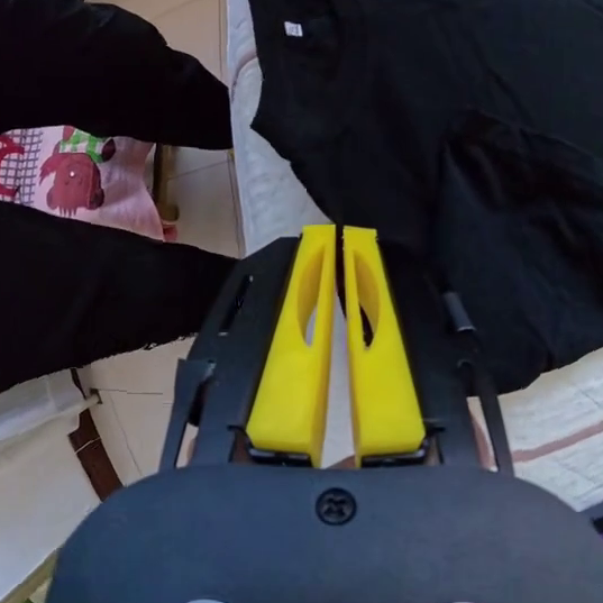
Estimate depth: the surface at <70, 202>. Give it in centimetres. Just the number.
51.9
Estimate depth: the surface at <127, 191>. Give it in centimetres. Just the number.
56.9
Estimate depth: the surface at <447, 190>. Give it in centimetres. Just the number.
17.5
